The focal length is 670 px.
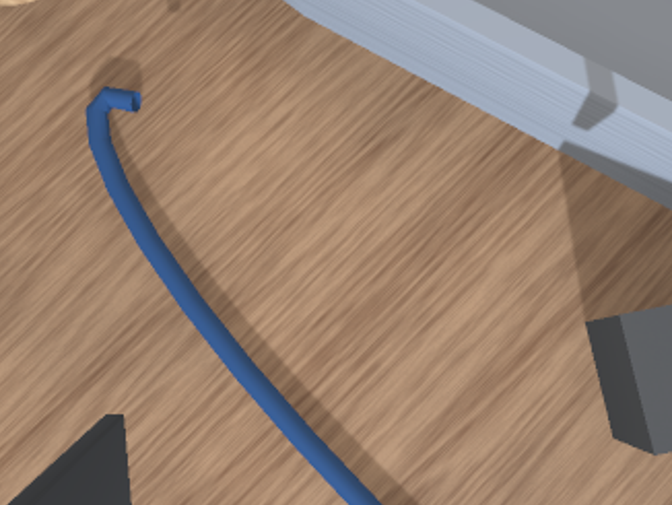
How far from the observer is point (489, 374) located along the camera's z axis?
178mm

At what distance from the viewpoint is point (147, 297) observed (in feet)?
0.630

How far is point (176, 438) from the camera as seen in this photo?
18.5 centimetres

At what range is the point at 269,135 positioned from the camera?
19.5cm

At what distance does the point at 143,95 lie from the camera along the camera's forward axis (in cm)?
20.2

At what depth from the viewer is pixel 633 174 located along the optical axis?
171 millimetres

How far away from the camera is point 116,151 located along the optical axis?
0.656ft

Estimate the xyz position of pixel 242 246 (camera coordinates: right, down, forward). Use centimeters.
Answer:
(-2.6, -0.2, 19.1)

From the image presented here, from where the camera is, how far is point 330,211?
7.47 inches

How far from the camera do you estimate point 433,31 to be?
162 millimetres

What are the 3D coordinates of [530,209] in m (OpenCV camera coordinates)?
(0.055, -0.012, 0.183)
